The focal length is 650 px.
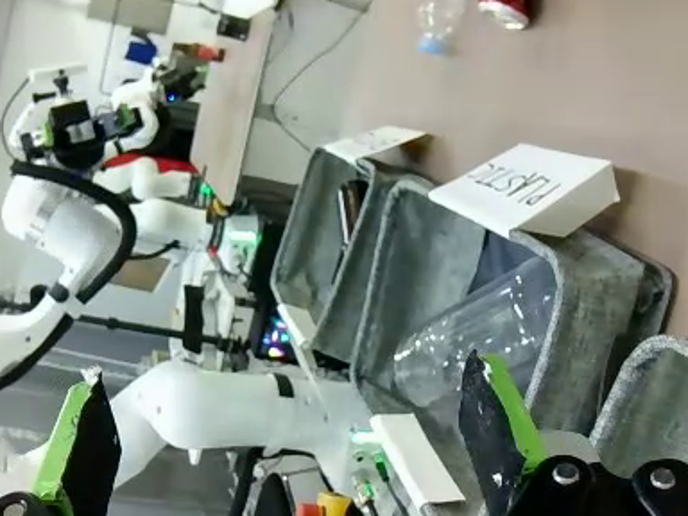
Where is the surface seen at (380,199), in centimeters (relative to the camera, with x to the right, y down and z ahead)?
(3.7, -5.7, 64.7)

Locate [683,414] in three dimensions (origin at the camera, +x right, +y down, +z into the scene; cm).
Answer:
(18.1, 8.2, 30.8)

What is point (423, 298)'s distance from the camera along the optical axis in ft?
2.054

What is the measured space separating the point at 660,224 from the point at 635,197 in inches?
1.36

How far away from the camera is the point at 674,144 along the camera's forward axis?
380 mm

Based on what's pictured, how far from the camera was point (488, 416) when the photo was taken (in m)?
0.133

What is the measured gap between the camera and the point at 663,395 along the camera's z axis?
0.306m

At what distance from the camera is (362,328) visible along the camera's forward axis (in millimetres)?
631

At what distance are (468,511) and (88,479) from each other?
37.8 centimetres

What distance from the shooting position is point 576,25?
0.506 meters

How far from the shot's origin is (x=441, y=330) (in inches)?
23.50

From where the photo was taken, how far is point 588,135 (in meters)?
0.481

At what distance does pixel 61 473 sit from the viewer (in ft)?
0.339

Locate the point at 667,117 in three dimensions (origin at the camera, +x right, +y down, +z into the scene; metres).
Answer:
(0.215, -0.089, 0.388)
